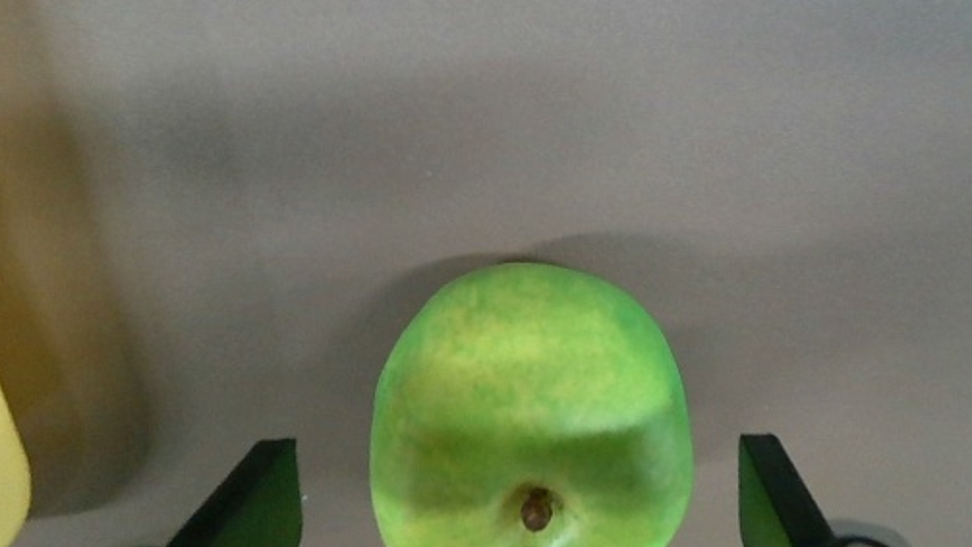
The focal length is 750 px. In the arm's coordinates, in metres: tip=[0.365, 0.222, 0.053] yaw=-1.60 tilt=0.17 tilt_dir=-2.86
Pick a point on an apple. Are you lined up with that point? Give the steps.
Apple: pixel (526, 430)
Spot straight below the gripper: (519, 451)
Gap right in the picture: about 0.002 m
Gap up in the picture: about 0.011 m
Picture right, in the arm's axes = (cos(yaw), sin(yaw)) = (cos(-1.60), sin(-1.60)) = (-0.029, -1.000)
Picture up, in the arm's axes = (-sin(yaw), cos(yaw)) = (1.000, -0.029)
Move = gap right * picture right + gap up * picture up = 0.002 * (-0.029, -1.000) + 0.011 * (1.000, -0.029) = (0.011, -0.002) m
Target = tip + move = (0.365, 0.222) + (0.011, -0.002) = (0.376, 0.220) m
Length of the move = sqrt(0.011^2 + (-0.002)^2) = 0.011 m
Lined up (within 0.02 m)? 0.011 < 0.02, so yes
